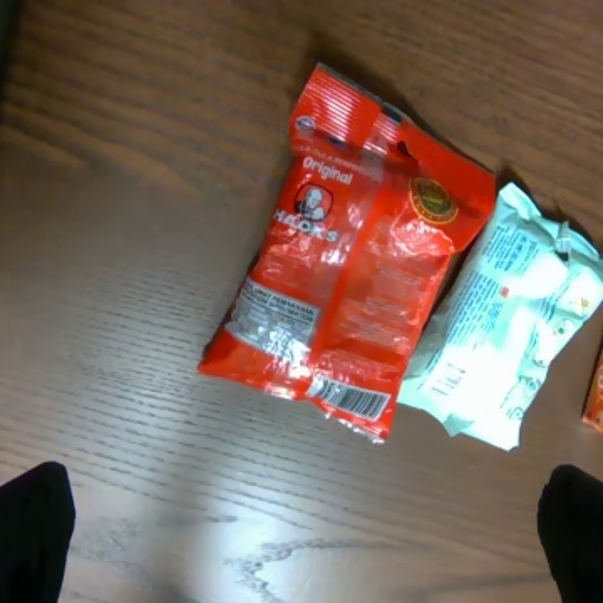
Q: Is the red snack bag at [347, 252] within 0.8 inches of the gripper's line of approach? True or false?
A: false
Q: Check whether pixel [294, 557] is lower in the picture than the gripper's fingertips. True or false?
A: True.
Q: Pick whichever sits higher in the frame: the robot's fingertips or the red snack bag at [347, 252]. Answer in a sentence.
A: In the frame, the red snack bag at [347, 252] appears higher than the robot's fingertips.
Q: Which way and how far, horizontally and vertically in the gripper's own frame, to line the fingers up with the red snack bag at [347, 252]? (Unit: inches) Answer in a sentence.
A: You'd move 0.9 inches right and 0.9 inches down.
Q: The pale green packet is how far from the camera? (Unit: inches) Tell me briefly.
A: Roughly 11.2 inches from the viewpoint.
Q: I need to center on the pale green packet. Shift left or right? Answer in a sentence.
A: I'd say right.
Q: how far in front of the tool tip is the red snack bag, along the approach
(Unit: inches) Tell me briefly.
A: 7.0 inches forward.
